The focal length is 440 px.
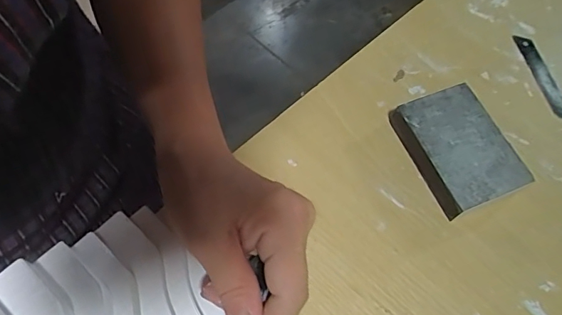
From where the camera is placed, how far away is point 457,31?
438 millimetres

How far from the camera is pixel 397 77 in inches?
15.60

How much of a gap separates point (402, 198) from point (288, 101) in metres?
1.105

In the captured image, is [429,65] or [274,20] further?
[274,20]

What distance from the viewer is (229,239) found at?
0.222 meters

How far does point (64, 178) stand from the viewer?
37.9cm

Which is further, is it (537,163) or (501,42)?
(501,42)

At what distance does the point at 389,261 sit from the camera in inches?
12.68

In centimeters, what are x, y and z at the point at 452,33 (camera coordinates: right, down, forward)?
(16.9, -12.2, 43.6)

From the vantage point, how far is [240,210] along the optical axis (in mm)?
222

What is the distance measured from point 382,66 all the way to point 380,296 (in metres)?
0.205

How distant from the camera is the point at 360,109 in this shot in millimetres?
378

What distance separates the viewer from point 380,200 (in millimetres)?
341

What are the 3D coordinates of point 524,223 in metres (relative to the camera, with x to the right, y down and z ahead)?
(0.191, 0.052, 0.347)

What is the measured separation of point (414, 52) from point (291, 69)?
106.0 cm

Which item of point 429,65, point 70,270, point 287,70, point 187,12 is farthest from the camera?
point 287,70

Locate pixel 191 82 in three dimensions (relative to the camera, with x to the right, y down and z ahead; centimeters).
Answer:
(-5.8, -4.8, 28.2)

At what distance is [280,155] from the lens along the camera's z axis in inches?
14.05

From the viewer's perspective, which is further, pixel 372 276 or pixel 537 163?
pixel 537 163

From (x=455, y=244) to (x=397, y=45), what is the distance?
0.195 metres

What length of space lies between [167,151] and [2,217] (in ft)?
0.556

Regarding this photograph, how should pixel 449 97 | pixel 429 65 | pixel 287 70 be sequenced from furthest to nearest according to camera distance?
pixel 287 70 → pixel 429 65 → pixel 449 97
